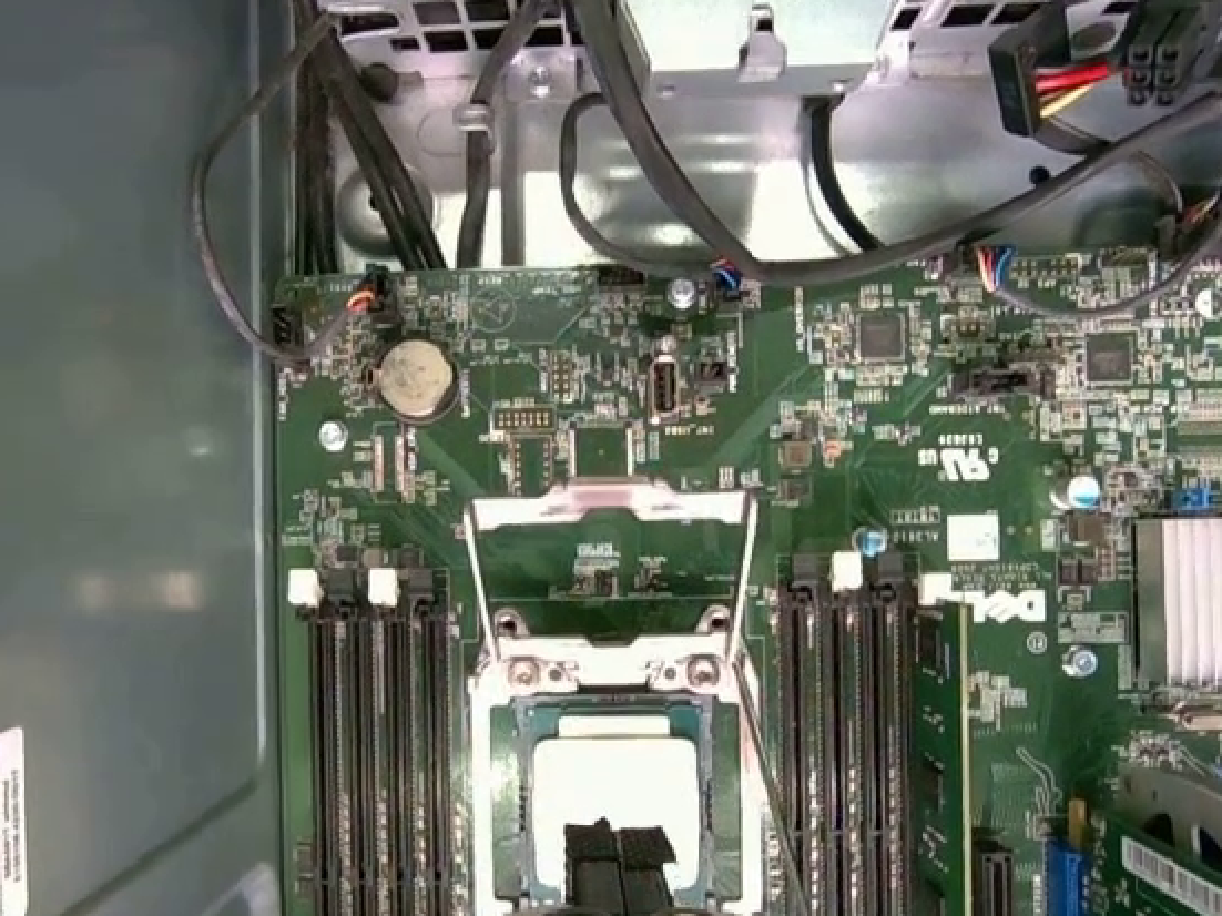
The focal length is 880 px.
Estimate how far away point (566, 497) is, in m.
0.229
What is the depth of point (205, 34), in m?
0.206
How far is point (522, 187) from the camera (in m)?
0.250
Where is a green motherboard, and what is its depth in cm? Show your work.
Location: (923, 466)
Opposite edges: (282, 640), (1141, 640)
Apparent size = 1141 - 282 = 859 px
Physical size: about 22.6 cm
Depth = focal length * physical size / apparent size = 880 * 22.6 / 859 = 23.2 cm
